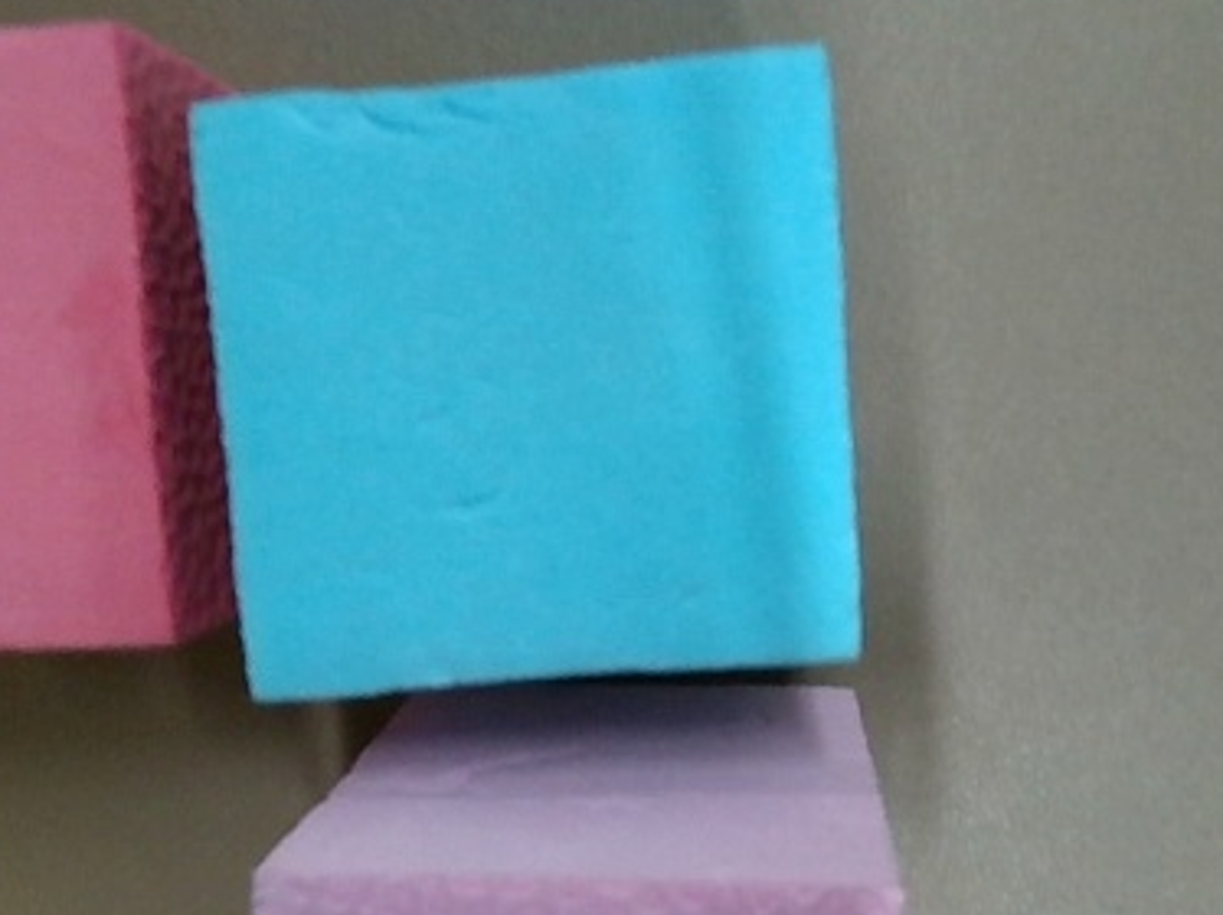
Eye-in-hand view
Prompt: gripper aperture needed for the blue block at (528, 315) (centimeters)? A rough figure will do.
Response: 6

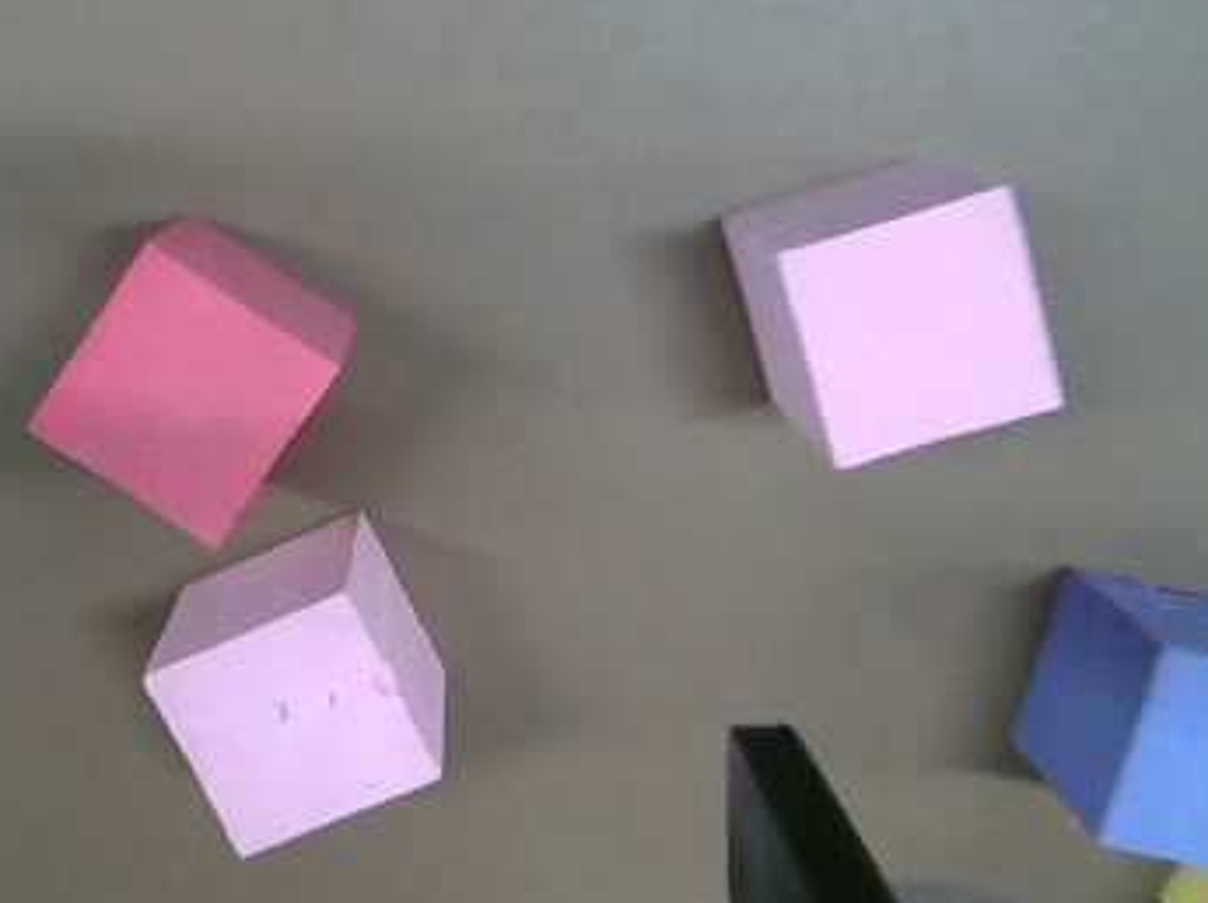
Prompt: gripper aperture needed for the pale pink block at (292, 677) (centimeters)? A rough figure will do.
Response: 8

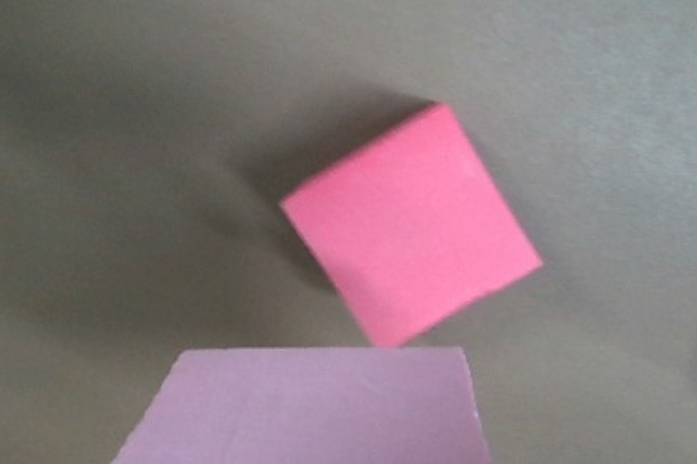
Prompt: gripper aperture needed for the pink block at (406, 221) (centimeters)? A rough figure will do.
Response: 6

